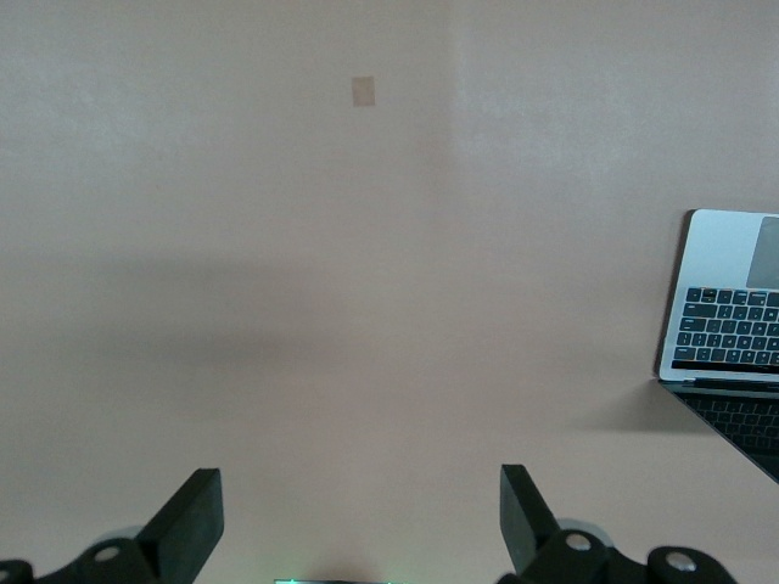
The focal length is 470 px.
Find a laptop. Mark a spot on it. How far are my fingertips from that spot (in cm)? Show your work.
Where the fingertips would meet: pixel (363, 475), depth ≈ 16.4 cm
Laptop: pixel (718, 365), depth ≈ 58.2 cm
Ahead = object depth - fingertip depth = 58.2 - 16.4 = 41.8 cm
Right of the fingertips ≈ 41.5 cm
Down from the fingertips ≈ 2.3 cm
Distance = sqrt(ahead^2 + right^2 + down^2) = sqrt(41.8^2 + 41.5^2 + 2.3^2) = 58.9 cm
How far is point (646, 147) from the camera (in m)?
0.53
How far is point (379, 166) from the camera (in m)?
0.53
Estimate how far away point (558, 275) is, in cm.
55.7
